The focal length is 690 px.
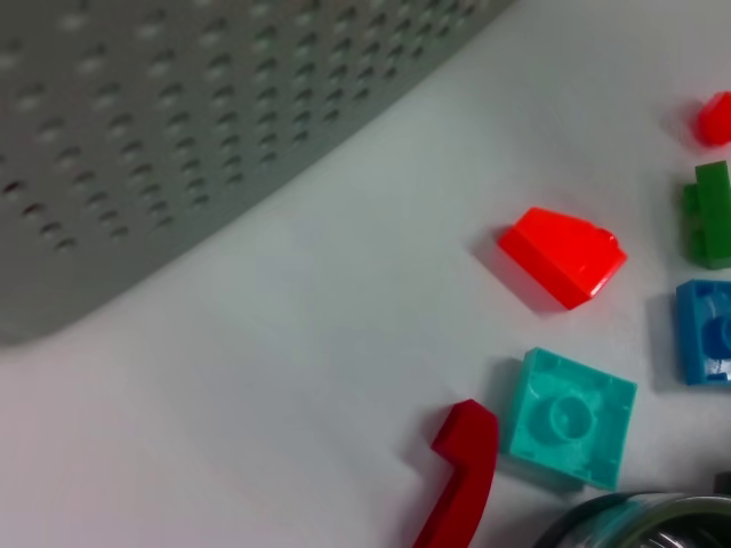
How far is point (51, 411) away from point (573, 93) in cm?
19.3

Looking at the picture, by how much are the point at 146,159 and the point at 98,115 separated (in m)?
0.022

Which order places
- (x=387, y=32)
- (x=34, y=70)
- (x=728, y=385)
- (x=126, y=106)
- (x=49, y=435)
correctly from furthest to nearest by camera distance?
1. (x=728, y=385)
2. (x=49, y=435)
3. (x=387, y=32)
4. (x=126, y=106)
5. (x=34, y=70)

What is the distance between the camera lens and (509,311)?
216 millimetres

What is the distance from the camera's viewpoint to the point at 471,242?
0.221m

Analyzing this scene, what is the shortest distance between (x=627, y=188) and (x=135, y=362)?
16.5cm

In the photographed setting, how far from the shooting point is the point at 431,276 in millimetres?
216

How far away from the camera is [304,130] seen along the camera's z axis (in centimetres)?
17.7

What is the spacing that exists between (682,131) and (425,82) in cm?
9.1

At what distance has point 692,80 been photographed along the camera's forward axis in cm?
24.8

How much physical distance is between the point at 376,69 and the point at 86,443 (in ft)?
0.414

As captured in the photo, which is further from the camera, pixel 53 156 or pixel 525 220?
pixel 525 220

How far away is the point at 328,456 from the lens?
198 millimetres

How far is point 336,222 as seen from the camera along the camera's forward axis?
0.217 meters

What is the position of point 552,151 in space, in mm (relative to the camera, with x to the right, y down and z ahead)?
(65, -43, 233)

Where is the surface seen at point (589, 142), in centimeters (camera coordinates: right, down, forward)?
(7.8, -4.6, 23.6)

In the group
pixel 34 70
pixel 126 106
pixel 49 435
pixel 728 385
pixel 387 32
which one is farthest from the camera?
pixel 728 385

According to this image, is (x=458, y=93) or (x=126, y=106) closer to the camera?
(x=126, y=106)

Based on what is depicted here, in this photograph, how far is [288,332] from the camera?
0.205m

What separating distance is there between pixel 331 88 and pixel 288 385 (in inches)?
3.34

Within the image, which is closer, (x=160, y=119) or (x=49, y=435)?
(x=160, y=119)

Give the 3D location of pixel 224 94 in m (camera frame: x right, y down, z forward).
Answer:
(-0.026, -0.036, 0.136)

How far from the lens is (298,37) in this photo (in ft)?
0.449
